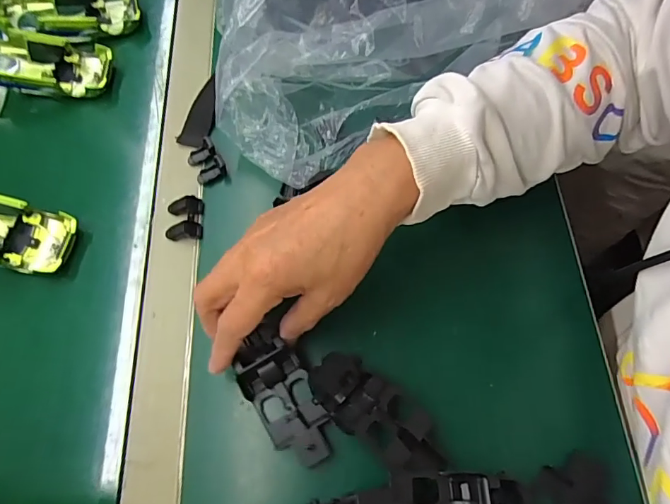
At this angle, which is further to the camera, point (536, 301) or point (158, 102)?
point (158, 102)

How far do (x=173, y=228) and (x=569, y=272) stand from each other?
0.33 metres

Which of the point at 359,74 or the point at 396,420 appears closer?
the point at 396,420

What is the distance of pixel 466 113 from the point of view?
25.6 centimetres

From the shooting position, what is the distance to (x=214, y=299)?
0.28 metres

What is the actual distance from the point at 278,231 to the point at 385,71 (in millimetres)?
199

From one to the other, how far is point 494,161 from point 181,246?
0.25 meters

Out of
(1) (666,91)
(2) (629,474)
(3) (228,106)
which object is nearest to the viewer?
(1) (666,91)

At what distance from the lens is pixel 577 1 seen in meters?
0.35

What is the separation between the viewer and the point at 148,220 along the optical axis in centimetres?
38.8

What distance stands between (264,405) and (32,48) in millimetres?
421

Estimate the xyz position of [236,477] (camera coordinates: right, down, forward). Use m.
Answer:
(-0.074, 0.169, 0.332)

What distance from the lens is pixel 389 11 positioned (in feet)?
1.15

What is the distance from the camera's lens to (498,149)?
0.27 metres

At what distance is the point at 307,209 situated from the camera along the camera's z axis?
0.27 m

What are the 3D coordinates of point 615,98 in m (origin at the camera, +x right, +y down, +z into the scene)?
(0.174, -0.095, 0.274)

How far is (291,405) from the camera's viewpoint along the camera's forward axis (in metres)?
0.30

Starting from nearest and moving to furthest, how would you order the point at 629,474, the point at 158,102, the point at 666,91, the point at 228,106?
the point at 666,91 < the point at 629,474 < the point at 228,106 < the point at 158,102

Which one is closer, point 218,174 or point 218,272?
point 218,272

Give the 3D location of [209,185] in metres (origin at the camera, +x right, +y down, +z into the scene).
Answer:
(-0.110, -0.059, 0.388)

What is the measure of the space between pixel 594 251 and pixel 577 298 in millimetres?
702

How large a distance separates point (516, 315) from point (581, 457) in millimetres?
114

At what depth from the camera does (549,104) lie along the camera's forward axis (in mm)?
268
